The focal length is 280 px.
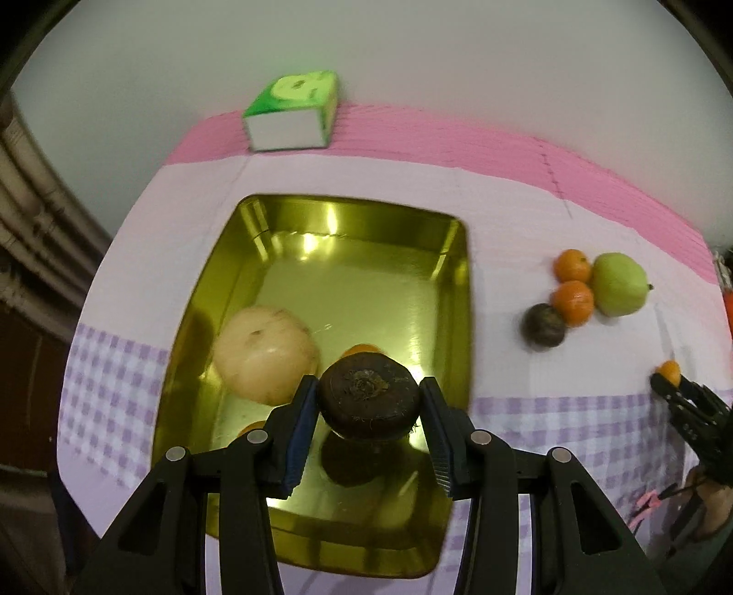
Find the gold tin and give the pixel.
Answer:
[457, 274]

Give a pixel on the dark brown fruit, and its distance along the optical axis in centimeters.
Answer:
(368, 395), 10.2 centimeters

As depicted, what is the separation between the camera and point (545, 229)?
0.25m

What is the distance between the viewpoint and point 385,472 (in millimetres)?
162

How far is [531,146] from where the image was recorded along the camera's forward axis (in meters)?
0.31

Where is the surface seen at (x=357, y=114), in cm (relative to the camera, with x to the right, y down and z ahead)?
(-1.5, -27.3, 32.7)

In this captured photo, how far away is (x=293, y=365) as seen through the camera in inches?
5.97

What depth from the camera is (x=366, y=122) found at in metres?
0.32

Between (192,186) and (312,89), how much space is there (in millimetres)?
182

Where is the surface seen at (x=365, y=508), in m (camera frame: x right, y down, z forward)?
(-0.001, 0.131, 0.151)

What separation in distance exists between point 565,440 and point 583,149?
45.1 centimetres

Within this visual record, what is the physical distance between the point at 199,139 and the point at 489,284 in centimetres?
43.7

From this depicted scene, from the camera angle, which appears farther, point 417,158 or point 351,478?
point 417,158

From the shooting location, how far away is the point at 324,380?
0.11 metres

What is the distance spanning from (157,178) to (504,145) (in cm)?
48.5

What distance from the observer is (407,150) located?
0.29m

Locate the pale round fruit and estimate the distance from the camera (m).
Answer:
(265, 354), 0.145 m

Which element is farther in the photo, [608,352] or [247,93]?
[247,93]

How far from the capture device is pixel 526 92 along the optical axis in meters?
0.27
